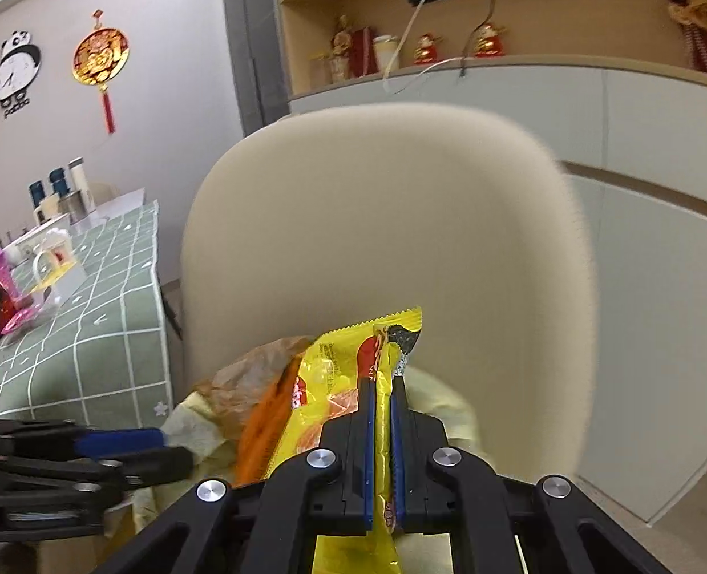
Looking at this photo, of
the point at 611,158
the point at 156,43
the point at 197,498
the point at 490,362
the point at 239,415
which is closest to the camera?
the point at 197,498

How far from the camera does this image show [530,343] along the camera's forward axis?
172mm

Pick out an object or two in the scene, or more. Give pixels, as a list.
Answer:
- pink wrapper (17, 310)
- yellow snack wrapper (343, 391)

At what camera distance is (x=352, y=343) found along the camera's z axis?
0.139m

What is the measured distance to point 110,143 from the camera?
162.3 centimetres

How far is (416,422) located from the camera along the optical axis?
9.3 cm

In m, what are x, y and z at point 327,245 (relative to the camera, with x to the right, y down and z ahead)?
(-0.019, -0.030, 0.258)

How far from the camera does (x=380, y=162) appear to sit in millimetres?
229

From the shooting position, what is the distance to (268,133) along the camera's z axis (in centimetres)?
29.2

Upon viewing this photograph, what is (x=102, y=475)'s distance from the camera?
101mm

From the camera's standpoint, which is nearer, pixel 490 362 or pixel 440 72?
pixel 490 362

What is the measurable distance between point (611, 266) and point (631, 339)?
146 millimetres

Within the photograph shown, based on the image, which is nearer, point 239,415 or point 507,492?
point 507,492

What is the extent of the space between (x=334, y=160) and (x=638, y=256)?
51.8 cm

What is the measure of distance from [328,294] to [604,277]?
52.6 cm

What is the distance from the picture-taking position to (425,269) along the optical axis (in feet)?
0.704

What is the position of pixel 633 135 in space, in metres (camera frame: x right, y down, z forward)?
(0.422, -0.242, 0.377)

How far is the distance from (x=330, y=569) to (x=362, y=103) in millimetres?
1046
